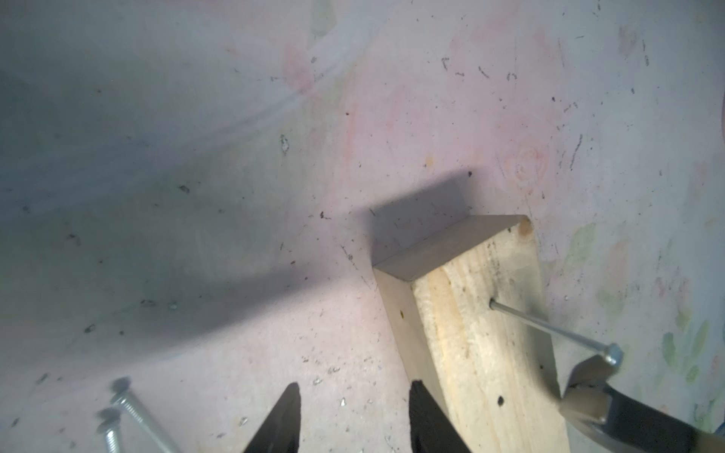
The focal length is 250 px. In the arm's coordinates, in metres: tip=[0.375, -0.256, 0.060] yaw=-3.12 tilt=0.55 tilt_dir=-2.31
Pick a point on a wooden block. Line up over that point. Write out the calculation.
Wooden block: at (482, 361)
Spot straight below the gripper: (322, 337)
Gap right in the picture ~ 0.070 m
Gap up in the picture ~ -0.007 m
Picture right, in the arm's axes = (cos(yaw), sin(yaw)) = (cos(-3.12), sin(-3.12)) = (-1.000, -0.022)
Picture up, in the arm's axes = (-sin(yaw), cos(yaw)) = (0.022, -1.000)
Move = gap right * picture right + gap up * picture up = 0.070 * (-1.000, -0.022) + (-0.007) * (0.022, -1.000) = (-0.070, 0.005) m
Goal = tip + move = (0.375, -0.256) + (-0.070, 0.005) = (0.305, -0.251) m
Length of the move = sqrt((-0.070)**2 + 0.005**2) = 0.070 m
Lined up to begin with (within 0.02 m)? 0.070 >= 0.02, so no
